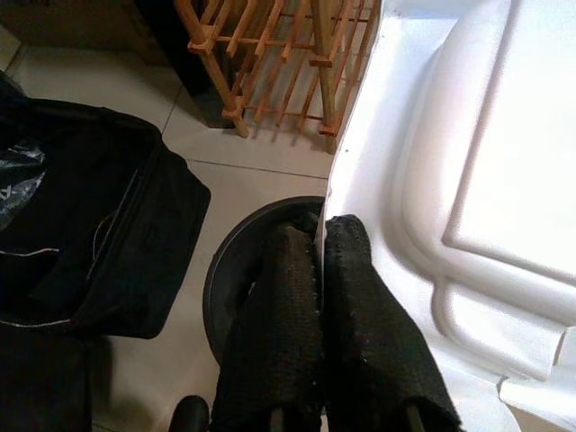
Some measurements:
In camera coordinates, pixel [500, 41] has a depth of 10.1 cm.
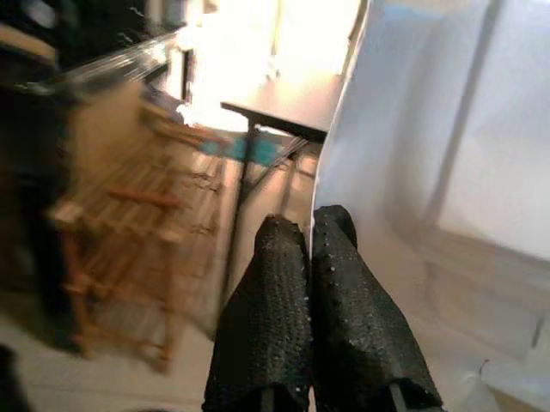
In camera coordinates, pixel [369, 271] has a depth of 7.1 cm.
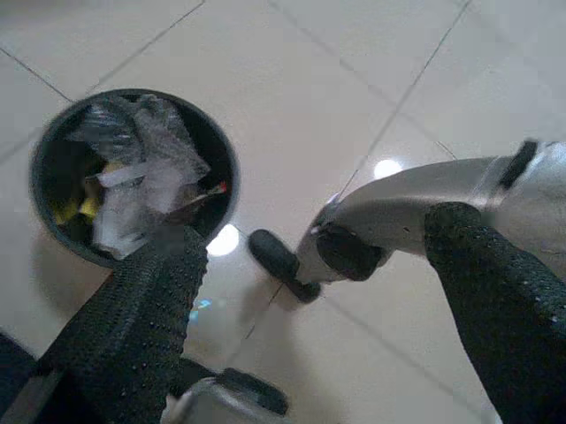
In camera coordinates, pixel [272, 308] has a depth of 68.6 cm.
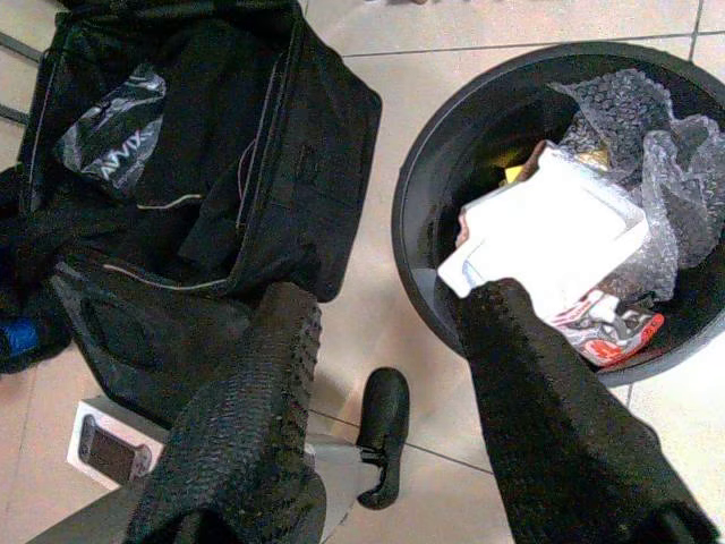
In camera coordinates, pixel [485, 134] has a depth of 41.2 cm.
